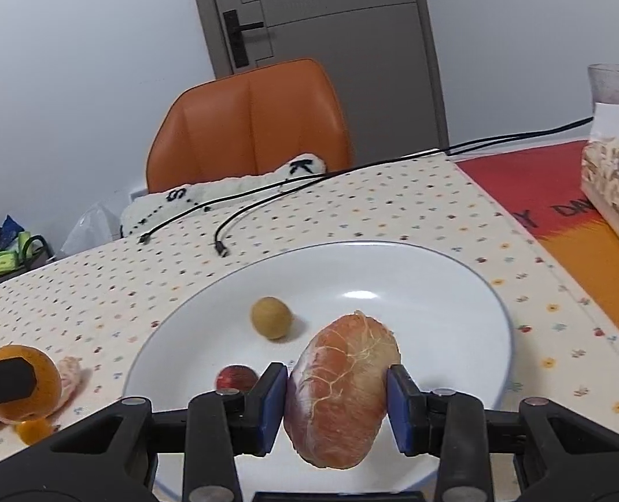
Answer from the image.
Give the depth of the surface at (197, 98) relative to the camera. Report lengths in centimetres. 92.5
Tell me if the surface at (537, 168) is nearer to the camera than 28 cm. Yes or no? no
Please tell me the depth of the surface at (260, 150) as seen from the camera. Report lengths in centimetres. 91.5
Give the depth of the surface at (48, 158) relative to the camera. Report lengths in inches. 64.1
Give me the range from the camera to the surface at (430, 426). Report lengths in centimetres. 8.9
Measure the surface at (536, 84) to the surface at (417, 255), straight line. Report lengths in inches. 39.0
